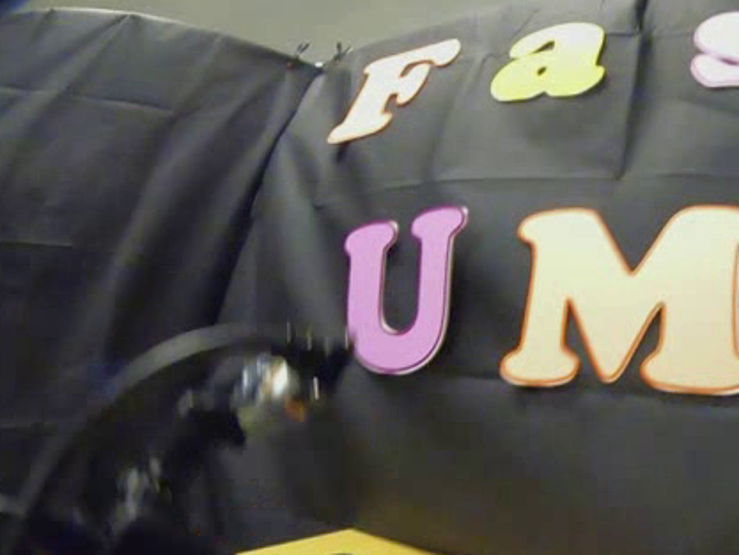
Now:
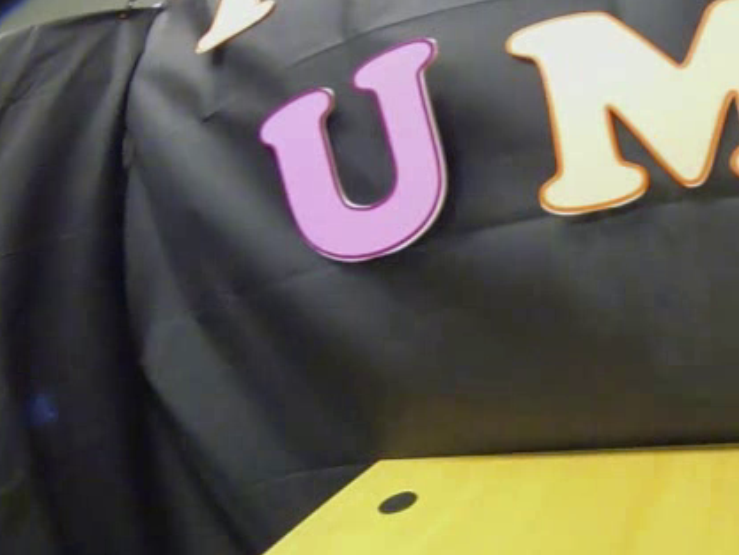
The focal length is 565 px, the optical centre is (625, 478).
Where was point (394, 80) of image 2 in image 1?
[435, 236]
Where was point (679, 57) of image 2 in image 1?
[633, 264]
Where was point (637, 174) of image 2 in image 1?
[571, 362]
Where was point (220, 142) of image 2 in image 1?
[319, 233]
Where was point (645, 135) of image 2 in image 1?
[587, 330]
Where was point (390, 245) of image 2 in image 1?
[399, 368]
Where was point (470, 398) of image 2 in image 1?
[417, 499]
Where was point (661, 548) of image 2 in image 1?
out of view
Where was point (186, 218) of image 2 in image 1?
[277, 288]
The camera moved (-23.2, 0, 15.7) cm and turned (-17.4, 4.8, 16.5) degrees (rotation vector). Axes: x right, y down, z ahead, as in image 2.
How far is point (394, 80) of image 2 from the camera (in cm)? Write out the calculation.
In image 1: (435, 236)
Lens distortion: too large to triangulate
Estimated depth ≈ 47.3 cm
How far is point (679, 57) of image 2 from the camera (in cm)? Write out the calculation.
In image 1: (633, 264)
Lens distortion: too large to triangulate
Estimated depth ≈ 46.1 cm
